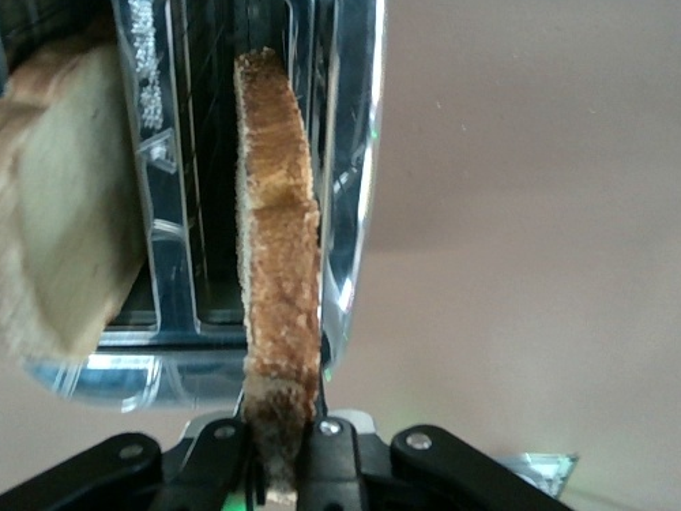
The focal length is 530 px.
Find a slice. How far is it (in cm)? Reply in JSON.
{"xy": [46, 218], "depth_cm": 15.9}
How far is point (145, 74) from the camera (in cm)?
16.4
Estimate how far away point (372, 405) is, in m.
0.539
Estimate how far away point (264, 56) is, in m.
0.152
